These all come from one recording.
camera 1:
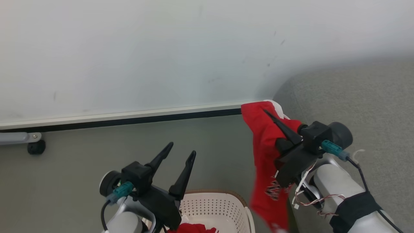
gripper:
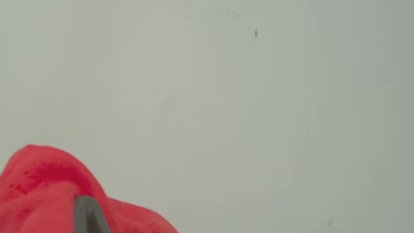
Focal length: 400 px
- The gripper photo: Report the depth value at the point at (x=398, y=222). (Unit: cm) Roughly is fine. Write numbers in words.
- fifty-two centimetres
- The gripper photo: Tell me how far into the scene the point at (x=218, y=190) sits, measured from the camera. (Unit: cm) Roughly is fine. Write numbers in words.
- fifty-five centimetres
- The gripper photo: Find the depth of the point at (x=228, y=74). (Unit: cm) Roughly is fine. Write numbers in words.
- fifty-three centimetres
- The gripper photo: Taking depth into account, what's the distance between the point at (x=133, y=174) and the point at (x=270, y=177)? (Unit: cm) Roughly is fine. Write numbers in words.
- eighteen centimetres
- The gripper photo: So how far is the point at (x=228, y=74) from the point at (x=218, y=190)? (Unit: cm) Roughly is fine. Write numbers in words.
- fifteen centimetres
